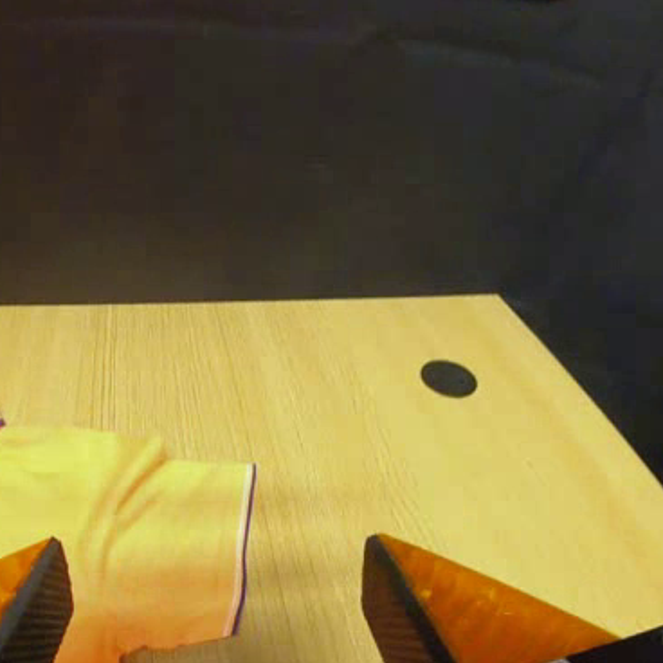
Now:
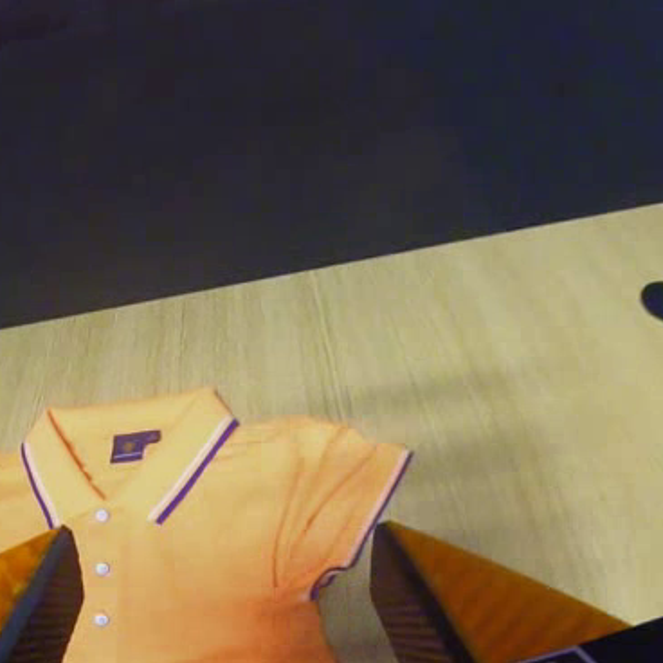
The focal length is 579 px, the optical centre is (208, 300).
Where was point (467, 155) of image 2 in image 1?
[272, 213]
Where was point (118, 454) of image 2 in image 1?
out of view
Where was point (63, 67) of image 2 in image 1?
out of view
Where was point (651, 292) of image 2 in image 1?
[432, 368]
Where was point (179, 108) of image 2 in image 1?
[16, 121]
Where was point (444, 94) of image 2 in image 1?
[259, 150]
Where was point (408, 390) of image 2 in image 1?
[168, 417]
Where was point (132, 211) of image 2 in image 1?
out of view
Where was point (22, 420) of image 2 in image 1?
out of view
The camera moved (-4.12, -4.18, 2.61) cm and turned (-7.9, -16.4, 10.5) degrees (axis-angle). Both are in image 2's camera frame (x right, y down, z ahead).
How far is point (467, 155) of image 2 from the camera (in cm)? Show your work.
In image 1: (272, 213)
Lens distortion: too large to triangulate
Estimated depth ≈ 43.5 cm
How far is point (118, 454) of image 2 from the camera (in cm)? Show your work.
In image 1: out of view, so can't triangulate
Estimated depth ≈ 42.9 cm
